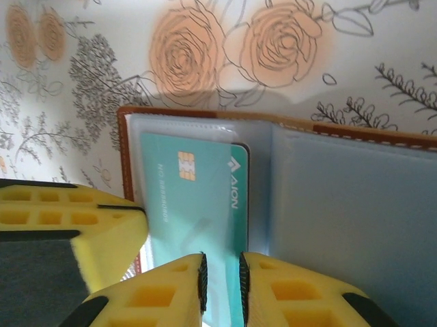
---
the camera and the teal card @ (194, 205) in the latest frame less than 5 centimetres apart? No.
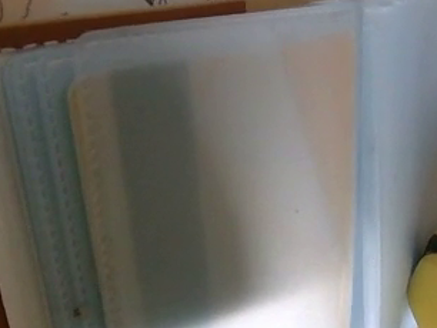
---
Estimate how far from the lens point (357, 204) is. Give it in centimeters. About 12.2 centimetres.
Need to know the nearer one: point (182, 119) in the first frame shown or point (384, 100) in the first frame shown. Point (384, 100) in the first frame shown.
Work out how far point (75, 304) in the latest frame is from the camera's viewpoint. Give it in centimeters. About 8.5 centimetres.
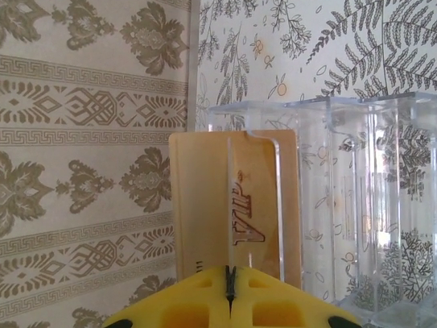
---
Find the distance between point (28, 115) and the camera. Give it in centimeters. About 25.0 centimetres.
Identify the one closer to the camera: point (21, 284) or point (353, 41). Point (353, 41).
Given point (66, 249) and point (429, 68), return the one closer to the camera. Point (429, 68).
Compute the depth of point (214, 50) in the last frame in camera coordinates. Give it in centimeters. About 28.5 centimetres.
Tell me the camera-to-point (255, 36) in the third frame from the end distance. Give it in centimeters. About 9.2 centimetres.
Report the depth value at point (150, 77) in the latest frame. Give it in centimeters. About 31.5 centimetres.
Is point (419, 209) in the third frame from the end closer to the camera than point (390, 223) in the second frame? Yes.
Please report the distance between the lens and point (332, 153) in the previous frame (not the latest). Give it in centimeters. About 11.1 centimetres.
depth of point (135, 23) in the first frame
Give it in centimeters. About 12.1 centimetres.
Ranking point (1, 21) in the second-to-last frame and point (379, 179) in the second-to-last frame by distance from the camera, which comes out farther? Point (379, 179) in the second-to-last frame.
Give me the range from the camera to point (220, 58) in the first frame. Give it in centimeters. About 10.1 centimetres.
